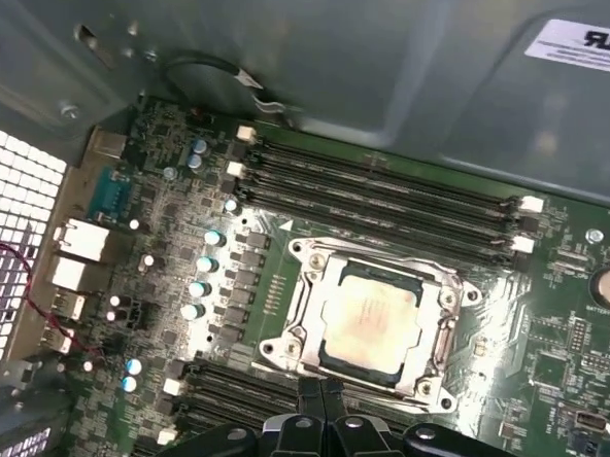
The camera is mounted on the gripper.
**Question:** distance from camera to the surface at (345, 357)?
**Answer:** Roughly 20.4 centimetres.

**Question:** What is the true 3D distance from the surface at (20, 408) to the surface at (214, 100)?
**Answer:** Roughly 18.4 centimetres.

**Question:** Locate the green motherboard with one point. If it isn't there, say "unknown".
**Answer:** (553, 358)

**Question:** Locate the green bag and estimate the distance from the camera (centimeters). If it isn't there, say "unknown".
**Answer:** unknown

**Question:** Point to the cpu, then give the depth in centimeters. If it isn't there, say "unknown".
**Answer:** (371, 319), 20.5 centimetres

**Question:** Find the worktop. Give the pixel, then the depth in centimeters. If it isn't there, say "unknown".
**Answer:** unknown

